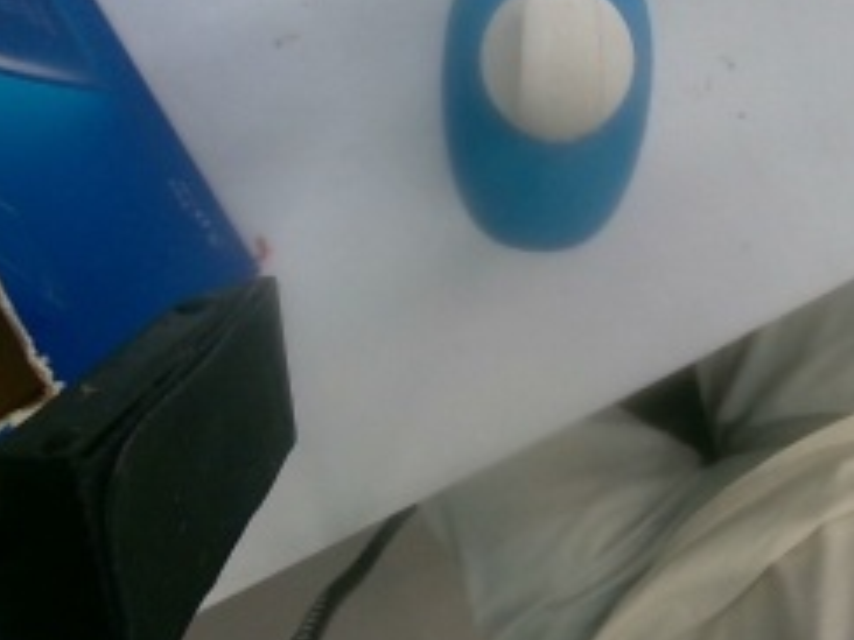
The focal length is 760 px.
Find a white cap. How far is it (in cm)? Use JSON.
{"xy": [554, 57], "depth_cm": 15.5}
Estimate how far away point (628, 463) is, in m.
0.549
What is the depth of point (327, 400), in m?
0.366
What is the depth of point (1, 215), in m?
0.203
